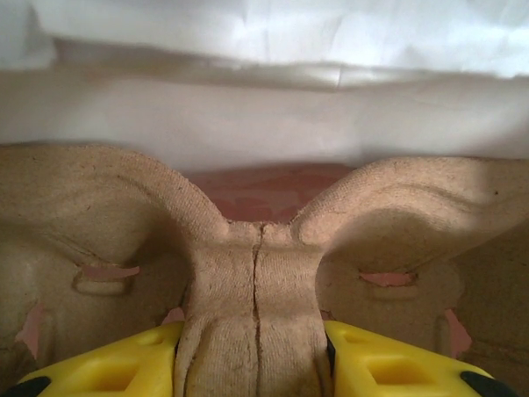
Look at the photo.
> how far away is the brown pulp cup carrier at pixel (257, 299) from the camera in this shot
That's 75 mm.
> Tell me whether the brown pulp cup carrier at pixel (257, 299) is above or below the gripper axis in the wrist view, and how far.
Roughly 22 mm up.
